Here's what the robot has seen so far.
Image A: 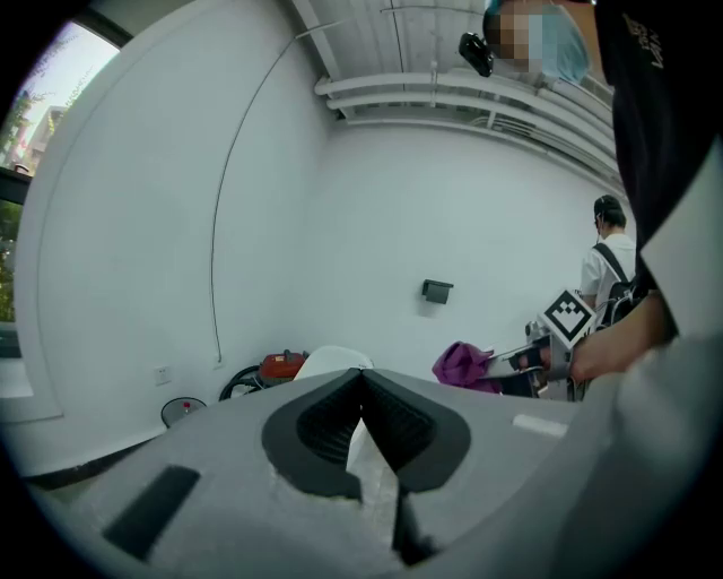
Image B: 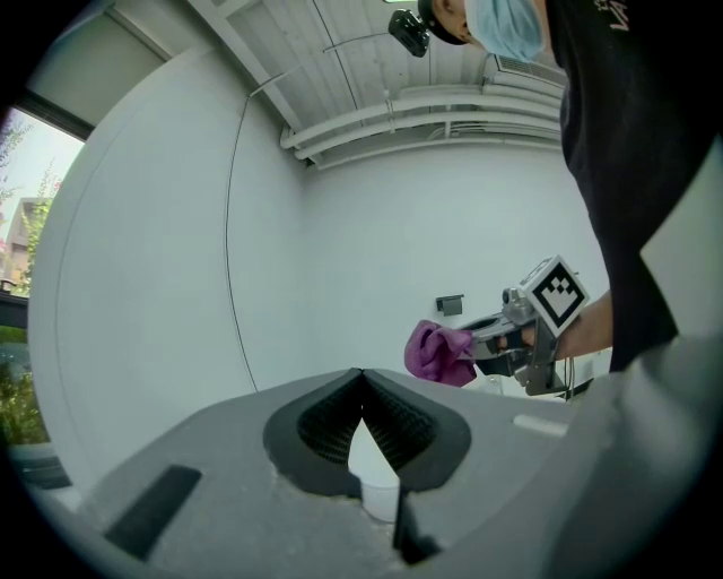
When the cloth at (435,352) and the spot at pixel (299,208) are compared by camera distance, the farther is the spot at pixel (299,208).
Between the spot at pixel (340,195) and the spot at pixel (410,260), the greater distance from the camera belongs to the spot at pixel (340,195).
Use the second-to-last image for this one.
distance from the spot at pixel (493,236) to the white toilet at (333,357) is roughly 1.326 m
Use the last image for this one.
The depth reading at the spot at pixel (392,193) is 1.379 m.
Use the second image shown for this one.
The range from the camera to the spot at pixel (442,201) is 1.264 m.
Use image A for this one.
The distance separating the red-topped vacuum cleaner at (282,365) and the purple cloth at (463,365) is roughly 1.063 m.
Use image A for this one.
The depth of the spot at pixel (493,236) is 1.010 m.
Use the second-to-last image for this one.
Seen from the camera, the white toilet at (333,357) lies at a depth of 0.890 m.
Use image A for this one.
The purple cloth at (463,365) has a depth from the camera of 0.201 m.
